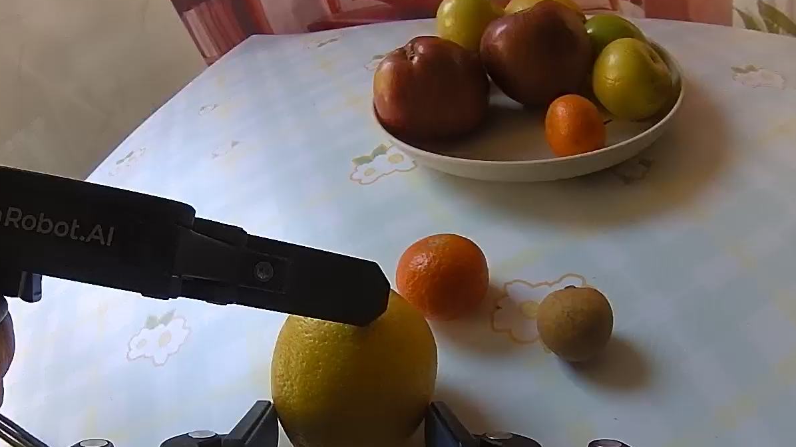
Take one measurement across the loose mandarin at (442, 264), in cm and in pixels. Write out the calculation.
Physical size ≈ 3.4 cm
Edge pixels: (442, 233), (442, 320)
Apparent size = 320 - 233 = 87 px
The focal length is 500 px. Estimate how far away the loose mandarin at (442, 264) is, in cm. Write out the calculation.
Depth = focal length × physical size / apparent size = 500 × 3.4 / 87 = 19.5 cm
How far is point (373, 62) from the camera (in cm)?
40.7
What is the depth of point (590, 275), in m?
0.19
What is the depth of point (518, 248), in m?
0.22
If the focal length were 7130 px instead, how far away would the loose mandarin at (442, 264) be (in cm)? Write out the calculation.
Depth = focal length × physical size / apparent size = 7130 × 3.4 / 87 = 278.6 cm
